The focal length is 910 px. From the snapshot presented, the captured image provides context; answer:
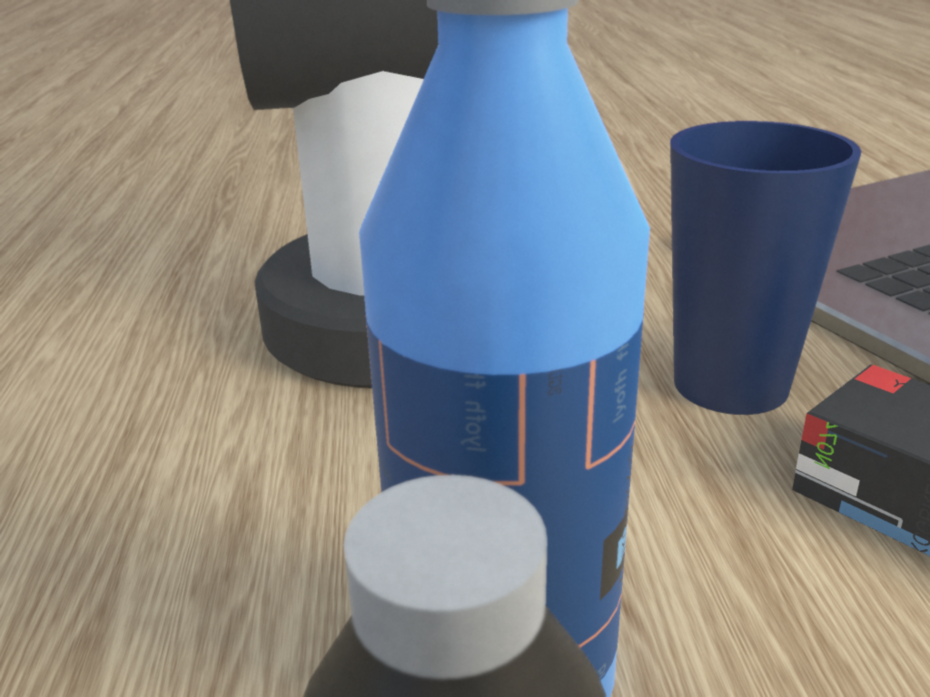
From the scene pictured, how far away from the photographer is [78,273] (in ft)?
1.743

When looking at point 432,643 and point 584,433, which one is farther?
point 584,433

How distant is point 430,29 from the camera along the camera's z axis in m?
0.351

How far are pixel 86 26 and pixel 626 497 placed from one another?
1341mm

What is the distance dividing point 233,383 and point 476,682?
308 mm

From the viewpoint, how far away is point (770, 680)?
0.262m

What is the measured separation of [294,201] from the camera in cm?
63.1

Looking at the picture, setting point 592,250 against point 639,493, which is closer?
point 592,250

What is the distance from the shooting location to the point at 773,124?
37.8 centimetres

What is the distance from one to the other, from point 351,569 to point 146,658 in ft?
0.583

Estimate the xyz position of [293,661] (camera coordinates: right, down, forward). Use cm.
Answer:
(-5.1, 9.4, 27.2)

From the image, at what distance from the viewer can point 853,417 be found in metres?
0.316

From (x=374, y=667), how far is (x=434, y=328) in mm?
72

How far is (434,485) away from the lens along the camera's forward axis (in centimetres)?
14.5

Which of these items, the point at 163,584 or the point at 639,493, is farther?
the point at 639,493

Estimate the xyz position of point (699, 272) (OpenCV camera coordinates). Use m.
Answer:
(0.093, -0.030, 0.357)

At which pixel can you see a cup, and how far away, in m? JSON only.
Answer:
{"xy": [750, 254], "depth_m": 0.341}

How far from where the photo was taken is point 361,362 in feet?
1.308
